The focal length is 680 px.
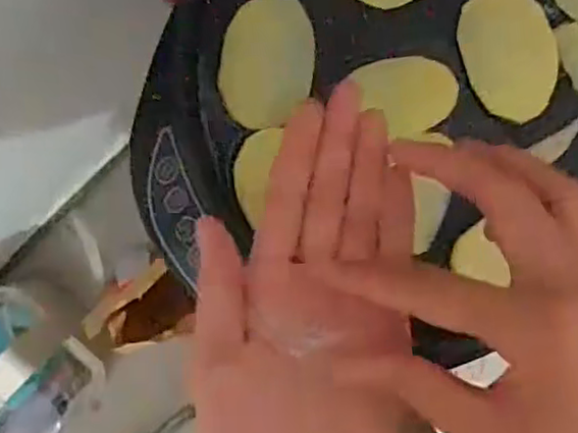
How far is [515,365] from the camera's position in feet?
0.68

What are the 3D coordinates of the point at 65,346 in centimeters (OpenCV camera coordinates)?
(-32.8, 19.2, 101.5)

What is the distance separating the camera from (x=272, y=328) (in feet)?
0.85

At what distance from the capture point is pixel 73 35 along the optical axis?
3.592ft

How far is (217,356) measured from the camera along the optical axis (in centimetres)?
24.9

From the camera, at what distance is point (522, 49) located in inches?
16.49

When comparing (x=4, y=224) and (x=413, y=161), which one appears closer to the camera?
(x=413, y=161)

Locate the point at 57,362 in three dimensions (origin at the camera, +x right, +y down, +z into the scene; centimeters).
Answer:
(-34.9, 22.0, 104.3)

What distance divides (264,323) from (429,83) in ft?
0.71

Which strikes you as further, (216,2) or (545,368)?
(216,2)

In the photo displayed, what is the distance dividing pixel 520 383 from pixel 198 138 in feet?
0.86

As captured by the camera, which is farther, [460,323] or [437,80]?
[437,80]

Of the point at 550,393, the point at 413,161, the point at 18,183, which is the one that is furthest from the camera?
the point at 18,183

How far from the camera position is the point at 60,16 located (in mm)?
1061

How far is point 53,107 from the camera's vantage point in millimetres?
1083

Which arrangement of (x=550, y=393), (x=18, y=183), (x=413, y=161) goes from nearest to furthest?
(x=550, y=393), (x=413, y=161), (x=18, y=183)

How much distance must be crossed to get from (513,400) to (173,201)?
256 mm

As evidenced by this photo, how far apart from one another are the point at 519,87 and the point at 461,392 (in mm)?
260

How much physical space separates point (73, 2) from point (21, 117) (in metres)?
0.20

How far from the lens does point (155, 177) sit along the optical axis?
16.29 inches

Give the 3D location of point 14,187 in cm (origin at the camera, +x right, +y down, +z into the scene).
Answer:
(-43.0, -4.5, 108.7)

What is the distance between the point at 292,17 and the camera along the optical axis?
0.42 meters

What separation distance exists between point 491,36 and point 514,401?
276 mm
